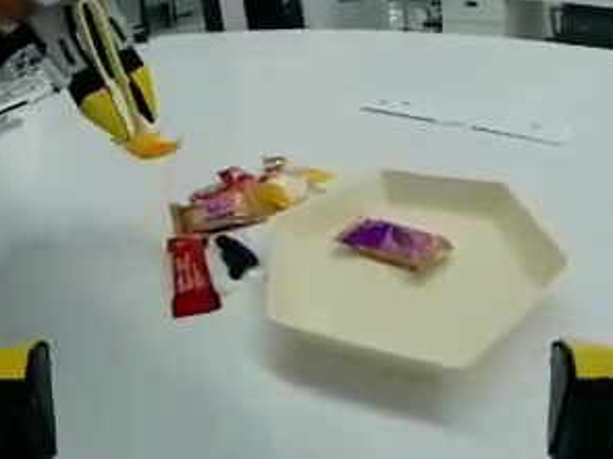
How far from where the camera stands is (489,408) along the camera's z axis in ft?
0.704

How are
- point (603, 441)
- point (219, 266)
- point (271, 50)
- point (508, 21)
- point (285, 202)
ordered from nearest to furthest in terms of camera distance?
point (603, 441) → point (219, 266) → point (285, 202) → point (271, 50) → point (508, 21)

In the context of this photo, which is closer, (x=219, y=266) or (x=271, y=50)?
(x=219, y=266)

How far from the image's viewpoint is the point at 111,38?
0.320 metres

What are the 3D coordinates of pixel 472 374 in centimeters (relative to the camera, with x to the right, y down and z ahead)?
(9.6, 8.9, 23.6)

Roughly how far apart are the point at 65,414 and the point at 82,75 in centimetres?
25.4

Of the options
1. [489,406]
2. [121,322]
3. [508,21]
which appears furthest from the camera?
[508,21]

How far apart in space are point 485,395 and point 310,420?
3.85 inches

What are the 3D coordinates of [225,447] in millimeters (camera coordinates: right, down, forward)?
(-43, 122, 218)

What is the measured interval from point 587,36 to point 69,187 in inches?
131.96

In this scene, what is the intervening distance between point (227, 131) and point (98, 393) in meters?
0.451

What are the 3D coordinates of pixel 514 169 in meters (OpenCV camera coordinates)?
(0.220, -0.057, 0.425)

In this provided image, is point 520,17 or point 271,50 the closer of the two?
point 271,50

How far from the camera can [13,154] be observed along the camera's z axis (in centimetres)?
70.0

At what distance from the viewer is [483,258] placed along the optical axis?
0.313 meters

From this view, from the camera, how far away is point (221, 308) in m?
0.317

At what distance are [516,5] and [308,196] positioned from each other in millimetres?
2393

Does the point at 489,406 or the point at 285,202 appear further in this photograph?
the point at 285,202

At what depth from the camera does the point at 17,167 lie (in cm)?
63.5

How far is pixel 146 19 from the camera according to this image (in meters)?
4.650

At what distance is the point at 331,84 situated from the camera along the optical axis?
767mm

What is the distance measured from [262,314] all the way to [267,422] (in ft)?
0.299

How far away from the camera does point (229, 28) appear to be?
3.322 metres
